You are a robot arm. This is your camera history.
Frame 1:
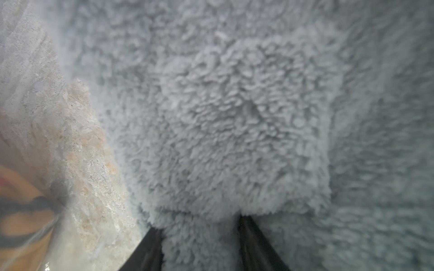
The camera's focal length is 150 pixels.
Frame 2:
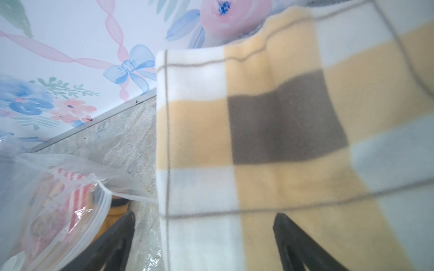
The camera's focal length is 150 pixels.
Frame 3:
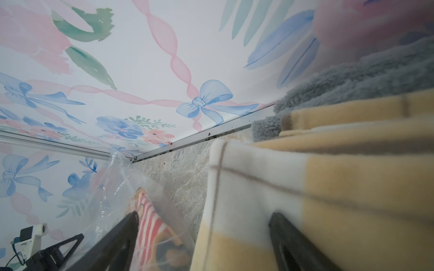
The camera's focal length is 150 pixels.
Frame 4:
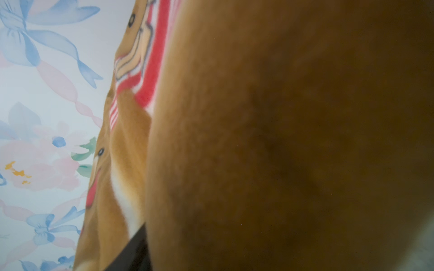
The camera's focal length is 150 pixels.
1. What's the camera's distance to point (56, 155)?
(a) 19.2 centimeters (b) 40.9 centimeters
b
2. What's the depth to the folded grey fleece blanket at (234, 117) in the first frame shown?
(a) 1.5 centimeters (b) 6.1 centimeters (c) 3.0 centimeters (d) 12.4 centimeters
b
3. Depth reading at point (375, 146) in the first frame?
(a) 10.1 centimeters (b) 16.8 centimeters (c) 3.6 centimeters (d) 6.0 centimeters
d
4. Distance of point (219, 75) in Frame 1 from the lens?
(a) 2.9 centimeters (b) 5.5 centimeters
b
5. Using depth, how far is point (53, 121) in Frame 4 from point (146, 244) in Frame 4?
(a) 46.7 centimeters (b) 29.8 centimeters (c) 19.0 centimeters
a
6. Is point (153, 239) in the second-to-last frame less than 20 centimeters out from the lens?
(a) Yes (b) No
b
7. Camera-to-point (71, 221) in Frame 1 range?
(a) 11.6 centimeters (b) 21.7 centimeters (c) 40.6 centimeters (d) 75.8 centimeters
b
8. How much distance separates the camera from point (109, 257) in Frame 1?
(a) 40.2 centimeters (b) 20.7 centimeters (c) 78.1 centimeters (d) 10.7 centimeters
b
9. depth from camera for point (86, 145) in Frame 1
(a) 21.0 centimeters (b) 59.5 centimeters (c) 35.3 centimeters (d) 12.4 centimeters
a
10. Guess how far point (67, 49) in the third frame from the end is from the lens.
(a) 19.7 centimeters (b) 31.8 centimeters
b
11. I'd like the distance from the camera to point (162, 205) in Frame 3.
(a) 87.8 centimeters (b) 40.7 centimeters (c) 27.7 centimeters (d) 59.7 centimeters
b
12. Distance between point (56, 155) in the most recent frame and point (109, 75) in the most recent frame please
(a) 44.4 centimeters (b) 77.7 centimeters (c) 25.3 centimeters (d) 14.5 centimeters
c
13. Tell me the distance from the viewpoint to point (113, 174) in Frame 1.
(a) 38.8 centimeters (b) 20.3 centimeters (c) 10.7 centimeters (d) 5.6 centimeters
b
